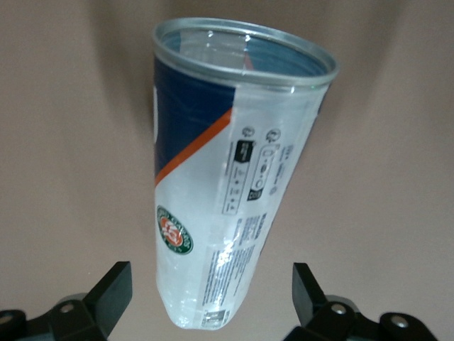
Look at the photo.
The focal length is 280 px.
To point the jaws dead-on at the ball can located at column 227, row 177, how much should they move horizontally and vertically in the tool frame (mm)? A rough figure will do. Slide 10 mm right and 65 mm up.
